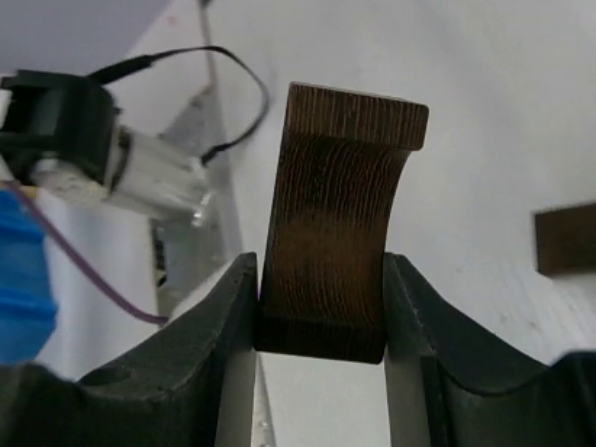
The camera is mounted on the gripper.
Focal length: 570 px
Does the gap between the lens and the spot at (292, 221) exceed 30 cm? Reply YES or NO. NO
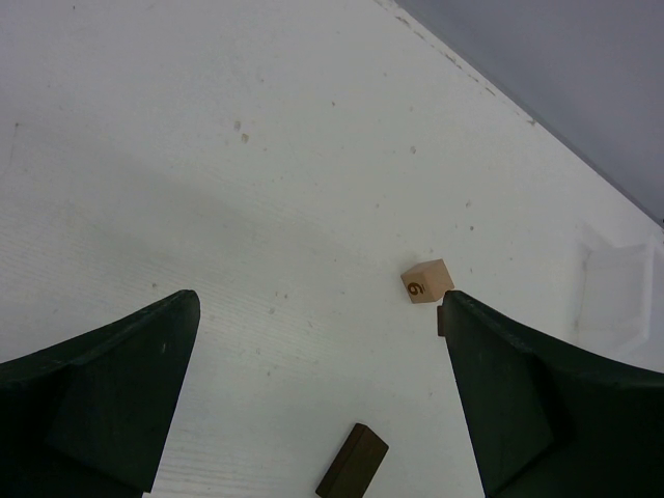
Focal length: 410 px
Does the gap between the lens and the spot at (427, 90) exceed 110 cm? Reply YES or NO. NO
